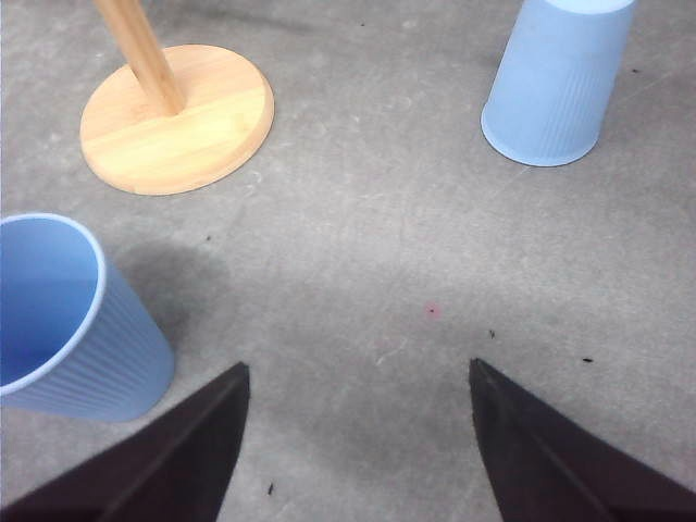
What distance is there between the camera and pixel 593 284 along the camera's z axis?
0.30m

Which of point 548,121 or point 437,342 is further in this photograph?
point 548,121

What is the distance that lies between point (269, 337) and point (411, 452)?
0.10 m

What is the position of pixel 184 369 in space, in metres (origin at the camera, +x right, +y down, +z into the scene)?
(-0.102, 0.065, 0.291)

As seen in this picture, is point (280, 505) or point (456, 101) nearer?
point (280, 505)

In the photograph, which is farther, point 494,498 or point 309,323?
point 309,323

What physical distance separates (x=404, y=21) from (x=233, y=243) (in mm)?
254

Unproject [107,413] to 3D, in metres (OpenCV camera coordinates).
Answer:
(-0.126, 0.078, 0.249)

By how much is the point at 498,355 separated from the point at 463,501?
80 millimetres

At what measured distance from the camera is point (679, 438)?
0.833ft

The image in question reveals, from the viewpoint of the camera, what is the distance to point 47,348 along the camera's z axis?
0.27 m

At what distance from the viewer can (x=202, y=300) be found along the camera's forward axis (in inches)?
12.28

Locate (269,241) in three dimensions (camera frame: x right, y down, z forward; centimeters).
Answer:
(-5.9, -1.2, 33.0)

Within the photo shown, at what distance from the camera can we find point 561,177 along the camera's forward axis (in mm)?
339

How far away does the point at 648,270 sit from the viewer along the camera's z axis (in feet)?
0.99

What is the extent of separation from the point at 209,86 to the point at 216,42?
74mm

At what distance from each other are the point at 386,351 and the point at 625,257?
0.526ft

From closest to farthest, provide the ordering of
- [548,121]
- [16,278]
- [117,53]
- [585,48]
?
1. [16,278]
2. [585,48]
3. [548,121]
4. [117,53]

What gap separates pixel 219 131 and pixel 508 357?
0.26 meters

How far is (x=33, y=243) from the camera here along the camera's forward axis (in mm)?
230

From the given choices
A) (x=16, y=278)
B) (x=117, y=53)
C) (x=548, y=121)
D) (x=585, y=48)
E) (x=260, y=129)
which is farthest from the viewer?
(x=117, y=53)

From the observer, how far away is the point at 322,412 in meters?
0.27

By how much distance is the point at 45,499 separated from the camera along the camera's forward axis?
6.9cm
